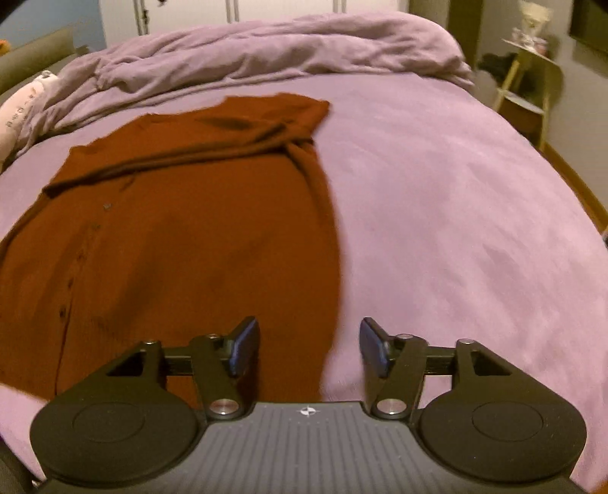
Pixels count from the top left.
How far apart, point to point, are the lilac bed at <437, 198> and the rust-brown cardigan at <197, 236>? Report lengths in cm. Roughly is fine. about 21 cm
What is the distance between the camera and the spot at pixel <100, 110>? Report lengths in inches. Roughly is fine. about 21 in
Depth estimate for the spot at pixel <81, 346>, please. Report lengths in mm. about 155 mm
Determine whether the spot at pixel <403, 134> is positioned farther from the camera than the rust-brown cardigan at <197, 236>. yes
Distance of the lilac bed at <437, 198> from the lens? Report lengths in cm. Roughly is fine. about 23 cm
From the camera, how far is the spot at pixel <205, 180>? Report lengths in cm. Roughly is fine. about 26 cm
